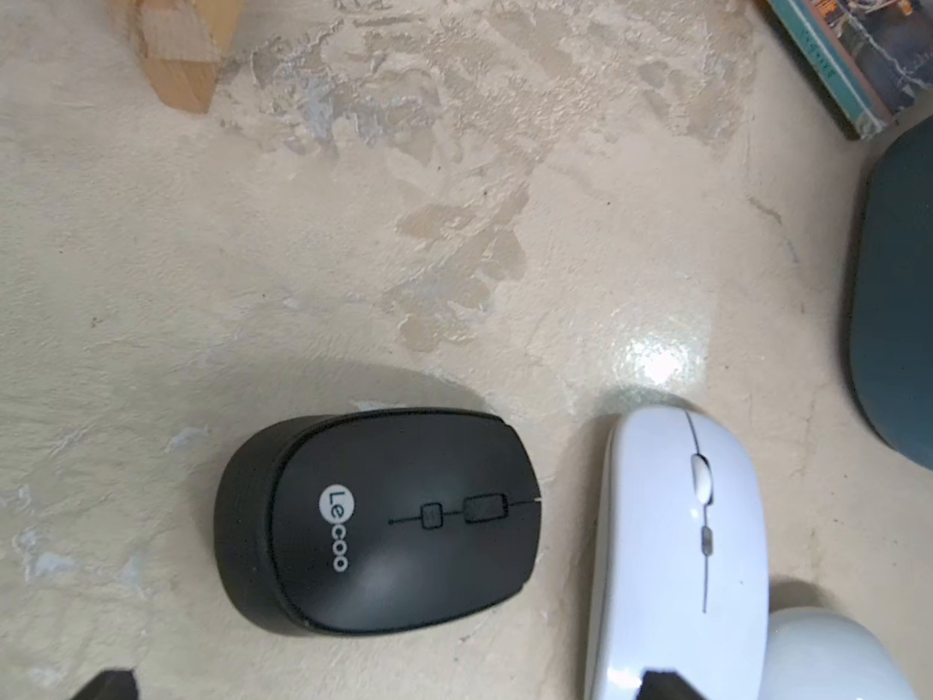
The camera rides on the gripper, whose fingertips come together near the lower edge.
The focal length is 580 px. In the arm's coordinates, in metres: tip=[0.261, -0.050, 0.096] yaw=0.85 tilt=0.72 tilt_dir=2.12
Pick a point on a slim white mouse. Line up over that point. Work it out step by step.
Slim white mouse: at (680, 582)
Going straight down, the gripper lands at: (342, 631)
Offset right in the image ≈ 0.103 m
Offset up in the image ≈ 0.008 m
Image right, in the arm's axes = (cos(yaw), sin(yaw)) = (cos(0.85), sin(0.85)) = (0.660, 0.751)
Image up, in the arm's axes = (-sin(yaw), cos(yaw)) = (-0.751, 0.660)
Move = offset right × image right + offset up × image up = 0.103 × (0.660, 0.751) + 0.008 × (-0.751, 0.660) = (0.062, 0.083) m
Target = tip + move = (0.261, -0.050) + (0.062, 0.083) = (0.323, 0.033) m
Length of the move = √(0.062² + 0.083²) = 0.104 m
Lined up before the move (within 0.02 m)? 0.104 ≥ 0.02, so no
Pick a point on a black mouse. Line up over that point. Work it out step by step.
Black mouse: at (378, 513)
Going straight down, the gripper lands at: (342, 631)
Offset right in the image ≈ 0.009 m
Offset up in the image ≈ 0.026 m
Image right, in the arm's axes = (cos(yaw), sin(yaw)) = (cos(0.85), sin(0.85)) = (0.660, 0.751)
Image up, in the arm's axes = (-sin(yaw), cos(yaw)) = (-0.751, 0.660)
Move = offset right × image right + offset up × image up = 0.009 × (0.660, 0.751) + 0.026 × (-0.751, 0.660) = (-0.014, 0.024) m
Target = tip + move = (0.261, -0.050) + (-0.014, 0.024) = (0.247, -0.026) m
Length of the move = √((-0.014)² + 0.024²) = 0.028 m
Lined up before the move (within 0.02 m)? 0.028 ≥ 0.02, so no
